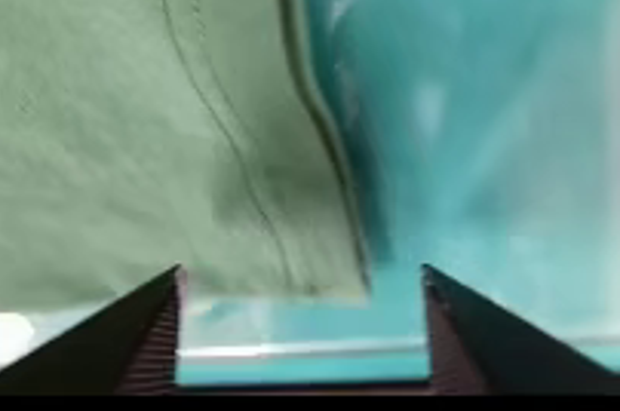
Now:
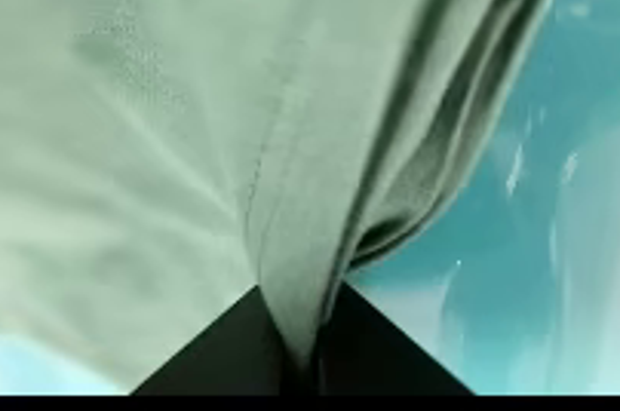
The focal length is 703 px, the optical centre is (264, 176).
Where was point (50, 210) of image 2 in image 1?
out of view
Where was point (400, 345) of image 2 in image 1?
on the gripper
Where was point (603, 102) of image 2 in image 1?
out of view
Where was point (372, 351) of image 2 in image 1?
on the gripper
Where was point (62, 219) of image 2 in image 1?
out of view
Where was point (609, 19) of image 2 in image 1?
out of view
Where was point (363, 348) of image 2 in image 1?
on the gripper
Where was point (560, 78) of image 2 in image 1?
out of view
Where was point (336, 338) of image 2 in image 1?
on the gripper
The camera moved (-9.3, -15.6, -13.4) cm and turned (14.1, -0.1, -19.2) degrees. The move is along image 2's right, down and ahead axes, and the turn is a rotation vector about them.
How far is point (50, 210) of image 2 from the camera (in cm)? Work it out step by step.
In image 1: out of view, so can't triangulate
Depth by eye ~ 23.5 cm
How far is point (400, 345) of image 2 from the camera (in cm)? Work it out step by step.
In image 1: it moves with the camera, so can't triangulate
Depth by eye ~ 12.2 cm
